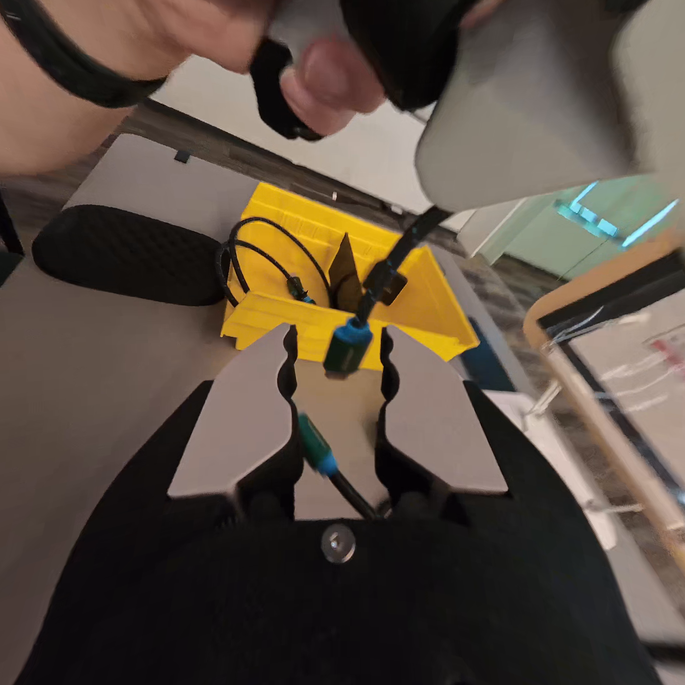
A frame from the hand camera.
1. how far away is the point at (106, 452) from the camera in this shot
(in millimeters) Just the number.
220
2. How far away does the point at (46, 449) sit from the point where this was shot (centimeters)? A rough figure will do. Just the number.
21
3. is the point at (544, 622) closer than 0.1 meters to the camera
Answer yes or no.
Yes.
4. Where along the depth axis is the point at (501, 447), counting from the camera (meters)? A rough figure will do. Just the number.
0.07
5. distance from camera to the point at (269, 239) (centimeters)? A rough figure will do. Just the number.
42
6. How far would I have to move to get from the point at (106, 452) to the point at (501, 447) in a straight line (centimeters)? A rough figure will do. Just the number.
27
